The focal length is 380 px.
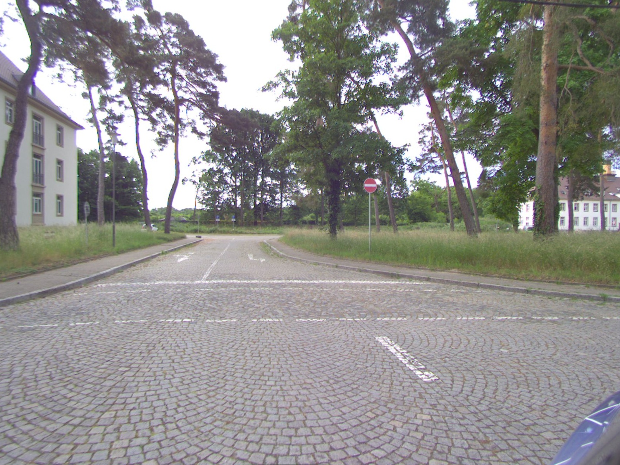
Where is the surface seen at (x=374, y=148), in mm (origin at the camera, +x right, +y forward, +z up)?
(3306, 19945, 4158)

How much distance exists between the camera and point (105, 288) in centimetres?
898

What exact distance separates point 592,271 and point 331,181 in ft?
41.3

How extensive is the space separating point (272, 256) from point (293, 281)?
8861 millimetres

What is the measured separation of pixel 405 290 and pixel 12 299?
8.50 m

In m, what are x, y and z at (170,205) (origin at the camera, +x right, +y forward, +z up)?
(-12.90, 34.89, 2.41)

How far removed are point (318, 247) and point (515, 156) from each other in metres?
13.3

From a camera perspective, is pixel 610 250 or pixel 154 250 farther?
pixel 154 250

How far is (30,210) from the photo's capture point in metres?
33.2

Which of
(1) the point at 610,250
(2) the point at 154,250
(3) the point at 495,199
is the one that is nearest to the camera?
(1) the point at 610,250

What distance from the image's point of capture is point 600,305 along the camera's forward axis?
8.36m

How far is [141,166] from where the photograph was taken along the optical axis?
39.6 metres

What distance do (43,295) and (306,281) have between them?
6162 mm

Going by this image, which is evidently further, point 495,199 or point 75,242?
point 495,199

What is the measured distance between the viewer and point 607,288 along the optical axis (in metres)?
9.94

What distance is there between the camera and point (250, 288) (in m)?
8.76

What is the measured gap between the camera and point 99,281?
10.3 metres

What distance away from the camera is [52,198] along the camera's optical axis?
37171 mm

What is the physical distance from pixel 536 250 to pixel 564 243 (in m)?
0.82

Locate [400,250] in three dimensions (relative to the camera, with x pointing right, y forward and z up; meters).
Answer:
(3.37, 14.70, -0.63)

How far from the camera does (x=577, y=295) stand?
30.9 feet

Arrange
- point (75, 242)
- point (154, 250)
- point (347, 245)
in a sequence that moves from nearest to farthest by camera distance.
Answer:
point (75, 242)
point (347, 245)
point (154, 250)

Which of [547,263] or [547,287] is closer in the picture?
[547,287]
